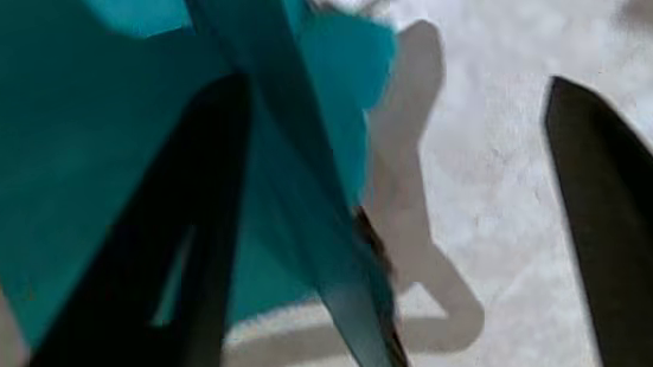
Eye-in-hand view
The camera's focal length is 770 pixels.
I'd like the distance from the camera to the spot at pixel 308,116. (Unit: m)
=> ~0.159 m
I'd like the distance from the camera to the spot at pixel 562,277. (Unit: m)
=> ~0.190 m
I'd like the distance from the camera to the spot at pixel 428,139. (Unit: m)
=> ~0.172 m
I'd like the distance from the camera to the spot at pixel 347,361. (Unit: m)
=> ~0.187 m
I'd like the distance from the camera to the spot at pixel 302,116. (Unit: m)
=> ~0.159 m
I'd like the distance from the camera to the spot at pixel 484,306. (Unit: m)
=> ~0.189 m
